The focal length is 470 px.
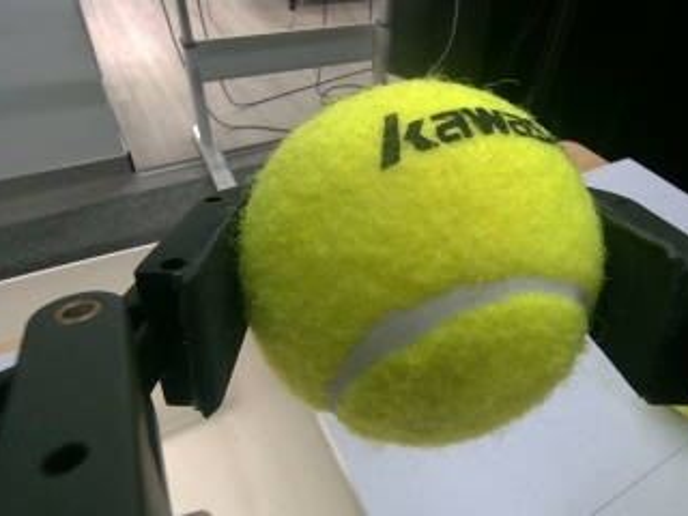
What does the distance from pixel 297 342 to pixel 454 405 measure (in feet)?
0.097

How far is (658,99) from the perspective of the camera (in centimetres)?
121.8

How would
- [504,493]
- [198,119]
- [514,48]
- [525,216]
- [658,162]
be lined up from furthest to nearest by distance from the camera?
1. [198,119]
2. [514,48]
3. [658,162]
4. [504,493]
5. [525,216]

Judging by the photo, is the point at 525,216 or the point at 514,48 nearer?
the point at 525,216

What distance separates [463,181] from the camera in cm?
7.2

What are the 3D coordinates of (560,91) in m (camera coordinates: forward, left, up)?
(1.512, -0.726, 0.561)

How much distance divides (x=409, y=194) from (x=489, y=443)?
30.5 centimetres

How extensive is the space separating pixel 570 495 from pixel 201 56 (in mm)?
1698

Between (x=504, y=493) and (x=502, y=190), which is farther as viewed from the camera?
(x=504, y=493)

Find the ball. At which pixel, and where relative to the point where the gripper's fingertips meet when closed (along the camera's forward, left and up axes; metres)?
(420, 259), offset (-0.035, 0.001, -0.005)

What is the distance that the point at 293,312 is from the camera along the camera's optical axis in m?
0.083

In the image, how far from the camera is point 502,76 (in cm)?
169.9

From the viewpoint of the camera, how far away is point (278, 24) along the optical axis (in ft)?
9.406

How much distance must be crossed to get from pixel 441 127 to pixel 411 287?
0.090 ft

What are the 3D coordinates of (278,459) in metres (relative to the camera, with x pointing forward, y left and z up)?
(0.305, 0.042, -0.130)

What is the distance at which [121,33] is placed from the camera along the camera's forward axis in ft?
9.279

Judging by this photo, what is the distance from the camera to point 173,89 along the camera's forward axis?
90.51 inches

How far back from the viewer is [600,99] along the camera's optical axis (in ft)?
4.551
